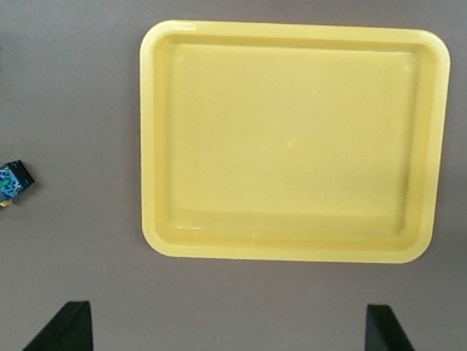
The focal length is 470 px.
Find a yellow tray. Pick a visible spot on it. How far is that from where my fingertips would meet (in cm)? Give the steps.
Where the fingertips would meet: at (234, 315), depth ≈ 16.4 cm
Yellow tray: at (293, 136), depth ≈ 54.0 cm
Forward = object depth - fingertip depth = 54.0 - 16.4 = 37.6 cm
Right of the fingertips ≈ 4.3 cm
Down from the fingertips ≈ -7.0 cm
Straight-line distance = √(forward² + right² + down²) = √(37.6² + 4.3² + (-7.0)²) = 38.5 cm
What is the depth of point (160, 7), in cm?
51.3
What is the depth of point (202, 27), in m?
0.491
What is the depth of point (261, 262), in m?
0.569
